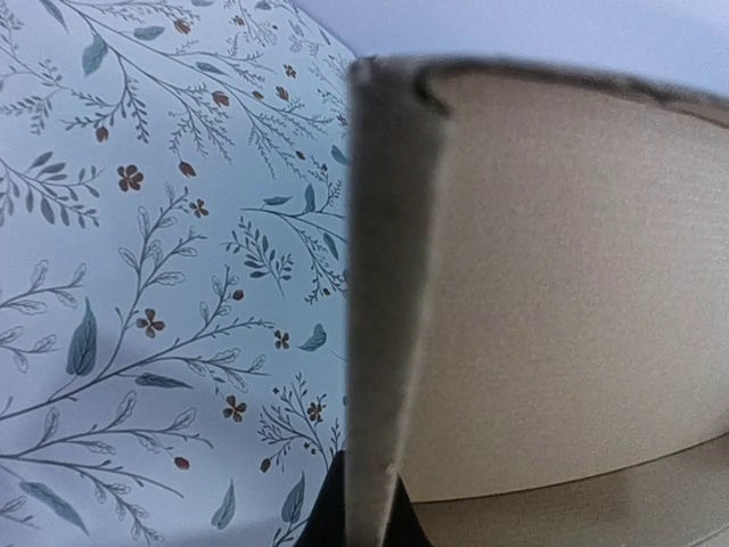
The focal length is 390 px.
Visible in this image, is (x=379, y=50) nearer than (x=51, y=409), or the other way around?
(x=51, y=409)

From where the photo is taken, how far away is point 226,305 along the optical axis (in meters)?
0.207

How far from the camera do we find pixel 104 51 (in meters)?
0.181

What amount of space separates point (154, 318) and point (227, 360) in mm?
46

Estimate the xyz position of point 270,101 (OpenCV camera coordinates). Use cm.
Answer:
(-7.5, -13.7, 29.6)

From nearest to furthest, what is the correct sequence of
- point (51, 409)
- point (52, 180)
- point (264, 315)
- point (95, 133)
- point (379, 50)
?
point (51, 409) < point (52, 180) < point (95, 133) < point (264, 315) < point (379, 50)

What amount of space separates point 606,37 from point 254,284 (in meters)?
0.585

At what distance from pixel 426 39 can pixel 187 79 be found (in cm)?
34.9

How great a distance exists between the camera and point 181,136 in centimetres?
21.7

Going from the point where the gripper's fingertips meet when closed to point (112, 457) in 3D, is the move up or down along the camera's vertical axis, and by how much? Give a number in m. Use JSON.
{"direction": "down", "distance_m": 0.029}

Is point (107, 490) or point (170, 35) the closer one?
point (107, 490)

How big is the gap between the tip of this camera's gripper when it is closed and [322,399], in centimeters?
15.2

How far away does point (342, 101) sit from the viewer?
0.392 metres

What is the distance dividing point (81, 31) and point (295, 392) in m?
0.269

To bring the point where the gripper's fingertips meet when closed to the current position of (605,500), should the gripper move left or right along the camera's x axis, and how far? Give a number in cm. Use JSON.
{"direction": "right", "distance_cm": 13.3}

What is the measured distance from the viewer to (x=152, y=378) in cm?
16.0

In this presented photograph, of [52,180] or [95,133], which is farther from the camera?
[95,133]

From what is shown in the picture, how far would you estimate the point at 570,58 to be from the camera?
46.9 centimetres

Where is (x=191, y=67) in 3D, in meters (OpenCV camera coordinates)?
(-0.122, -0.145, 0.238)

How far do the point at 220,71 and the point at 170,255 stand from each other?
6.38 inches

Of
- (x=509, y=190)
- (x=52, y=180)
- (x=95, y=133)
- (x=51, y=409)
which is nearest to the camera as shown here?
(x=509, y=190)

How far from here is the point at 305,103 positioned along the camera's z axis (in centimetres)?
33.6

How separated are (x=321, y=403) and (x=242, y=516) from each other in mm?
90

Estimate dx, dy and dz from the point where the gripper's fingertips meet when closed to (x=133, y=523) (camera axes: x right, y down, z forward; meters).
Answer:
(-0.100, 0.059, 0.032)

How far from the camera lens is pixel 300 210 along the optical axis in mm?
282

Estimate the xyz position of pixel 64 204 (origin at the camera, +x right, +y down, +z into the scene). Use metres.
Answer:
(-0.143, -0.030, 0.148)

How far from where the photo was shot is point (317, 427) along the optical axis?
226mm
